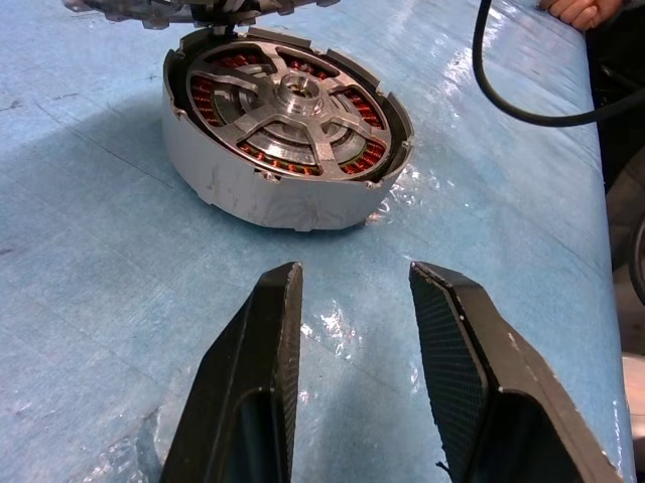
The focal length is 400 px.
Prompt: What depth would a depth sensor at the camera report for the point at 3,357?
Response: 0.093 m

Prompt: What depth would a depth sensor at the camera report for the point at 185,50?
Response: 0.141 m

Prompt: What depth would a depth sensor at the camera report for the point at 67,460?
Response: 0.086 m

